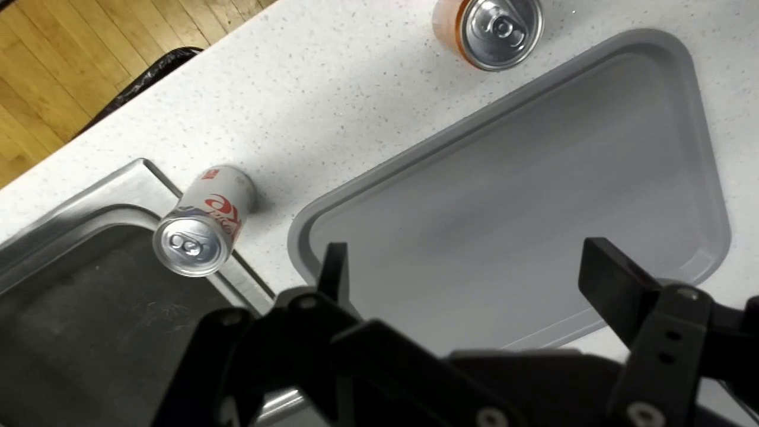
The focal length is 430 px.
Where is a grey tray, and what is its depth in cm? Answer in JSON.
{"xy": [578, 162], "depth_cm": 42.8}
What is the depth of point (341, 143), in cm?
40.8
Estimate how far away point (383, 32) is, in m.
0.37
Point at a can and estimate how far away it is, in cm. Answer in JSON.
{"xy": [196, 233], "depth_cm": 32.4}
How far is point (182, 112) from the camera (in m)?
0.39
